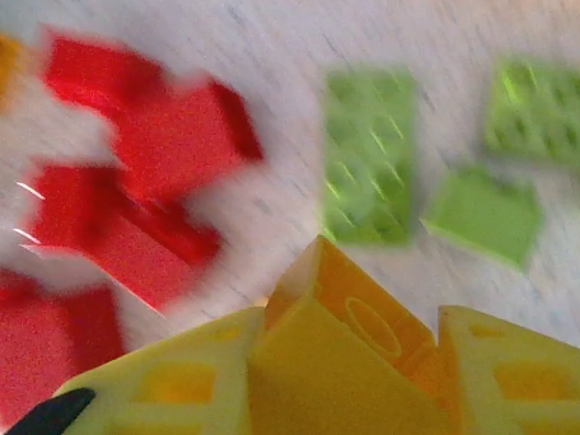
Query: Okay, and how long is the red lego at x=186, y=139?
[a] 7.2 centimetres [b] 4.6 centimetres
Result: b
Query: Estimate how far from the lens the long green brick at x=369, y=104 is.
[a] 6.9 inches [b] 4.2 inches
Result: a
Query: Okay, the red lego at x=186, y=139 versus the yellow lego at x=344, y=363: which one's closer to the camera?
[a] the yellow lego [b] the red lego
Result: a
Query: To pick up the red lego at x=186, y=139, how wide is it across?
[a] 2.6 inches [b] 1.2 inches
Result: b
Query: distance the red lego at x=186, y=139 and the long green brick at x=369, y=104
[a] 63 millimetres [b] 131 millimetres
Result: a
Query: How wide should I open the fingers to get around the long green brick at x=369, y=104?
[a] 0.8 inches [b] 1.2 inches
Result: b
